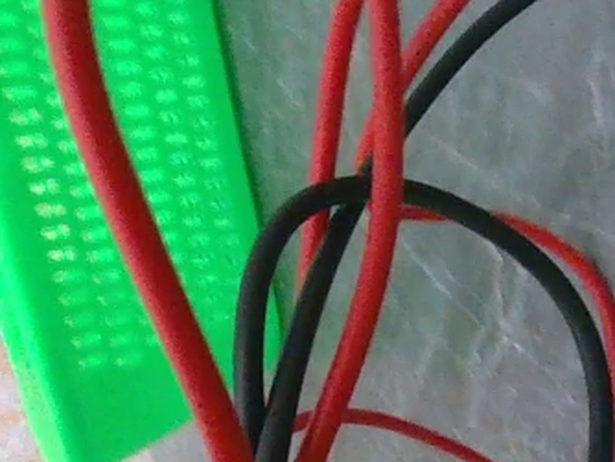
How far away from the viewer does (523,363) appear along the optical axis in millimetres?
167

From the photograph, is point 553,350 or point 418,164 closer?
point 553,350

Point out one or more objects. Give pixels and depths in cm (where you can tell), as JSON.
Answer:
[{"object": "green basket", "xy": [76, 203], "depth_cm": 22.5}, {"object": "cables", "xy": [359, 197]}]

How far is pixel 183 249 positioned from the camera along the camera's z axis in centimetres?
25.2

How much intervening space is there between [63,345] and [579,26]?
164mm

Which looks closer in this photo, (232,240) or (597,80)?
(597,80)

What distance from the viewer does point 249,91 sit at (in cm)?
26.7

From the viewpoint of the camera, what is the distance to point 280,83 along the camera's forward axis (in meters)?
0.24

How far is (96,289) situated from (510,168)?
13.6 cm

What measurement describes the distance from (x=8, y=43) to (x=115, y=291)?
0.08 m

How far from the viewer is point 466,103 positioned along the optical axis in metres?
0.17

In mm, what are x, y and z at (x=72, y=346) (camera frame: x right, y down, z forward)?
(-73, 36, 219)

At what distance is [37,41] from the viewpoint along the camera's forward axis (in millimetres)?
221

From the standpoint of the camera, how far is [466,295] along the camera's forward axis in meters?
0.18

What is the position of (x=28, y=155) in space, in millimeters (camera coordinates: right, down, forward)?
(-83, -22, 213)

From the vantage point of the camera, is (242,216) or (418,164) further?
(242,216)

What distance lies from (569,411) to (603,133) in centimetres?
6.1

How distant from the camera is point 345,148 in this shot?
21.6cm
